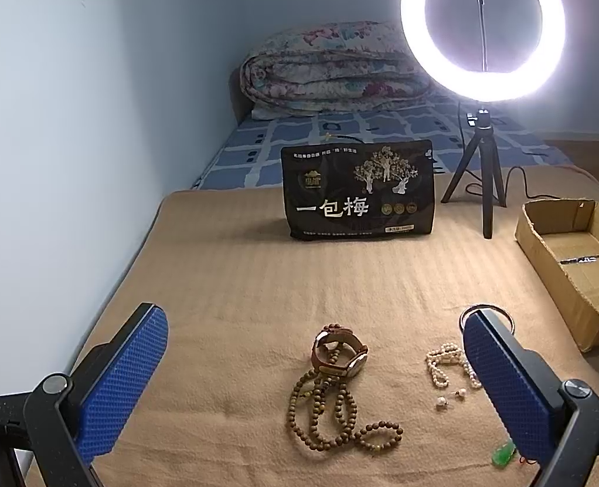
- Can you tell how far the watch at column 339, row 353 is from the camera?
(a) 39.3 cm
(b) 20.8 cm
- a
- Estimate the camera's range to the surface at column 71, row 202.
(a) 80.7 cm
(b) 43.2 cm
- b
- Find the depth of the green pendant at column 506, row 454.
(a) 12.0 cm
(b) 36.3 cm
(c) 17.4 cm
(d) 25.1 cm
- d
